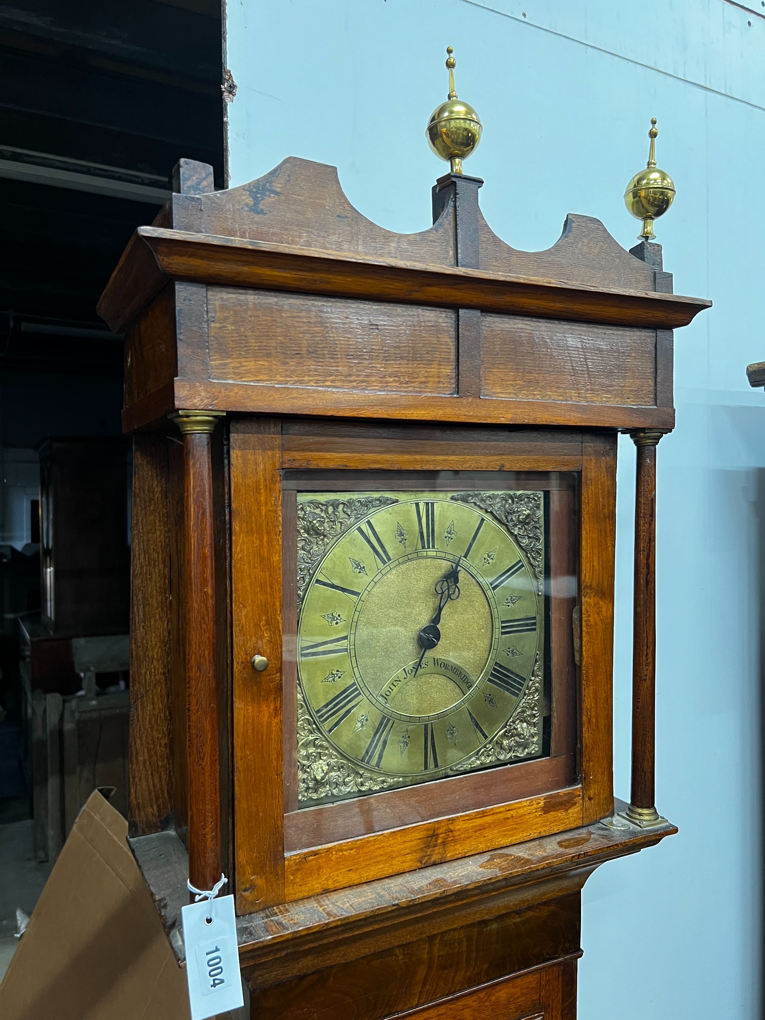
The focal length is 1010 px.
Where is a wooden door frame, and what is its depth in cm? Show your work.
Location: (267, 642)
Endpoints: (337, 886), (451, 430)
Span in the image = √((451 − 337)² + (886 − 430)²) = 470 px
Physical span ≈ 41.1 cm
Distance from the camera = focal length × physical span / span in the image = 1010 × 41.1 / 470 = 88.3 cm
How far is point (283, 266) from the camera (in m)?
0.807
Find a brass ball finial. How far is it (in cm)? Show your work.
Location: (453, 124)
Endpoints: (450, 46), (455, 172)
Span in the image = √((455 − 450)² + (172 − 46)²) = 126 px
Physical span ≈ 11.2 cm
Distance from the camera = focal length × physical span / span in the image = 1010 × 11.2 / 126 = 89.8 cm
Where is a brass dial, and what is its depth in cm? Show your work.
Location: (418, 635)
Endpoints: (385, 774), (449, 497)
Span in the image = √((449 − 385)² + (774 − 497)²) = 284 px
Physical span ≈ 26.1 cm
Distance from the camera = focal length × physical span / span in the image = 1010 × 26.1 / 284 = 92.8 cm
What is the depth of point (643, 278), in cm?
99.3
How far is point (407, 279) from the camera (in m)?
0.856
